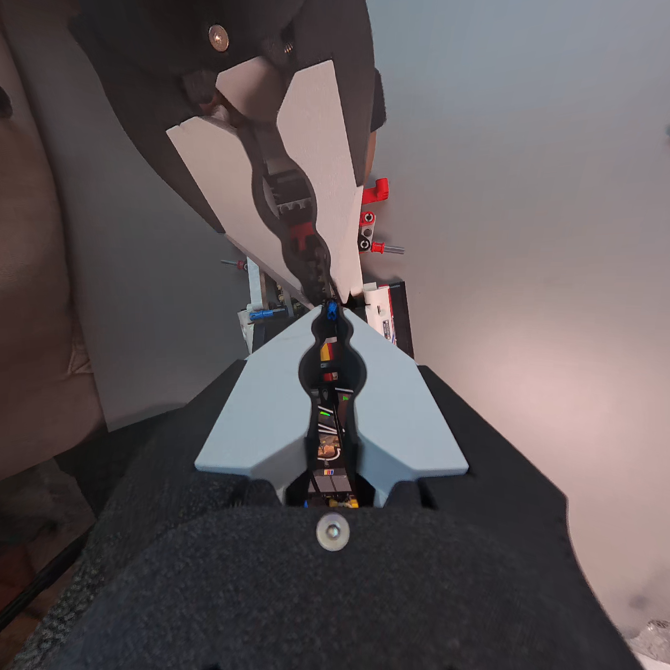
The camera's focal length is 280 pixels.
[INFO] pixel (441, 87) depth: 17.5 centimetres
[INFO] pixel (340, 476) distance to camera: 17.9 centimetres
[INFO] pixel (481, 147) minus pixel (195, 187) depth: 6.3 centimetres
[INFO] closer: pixel (239, 300) or pixel (79, 412): pixel (239, 300)
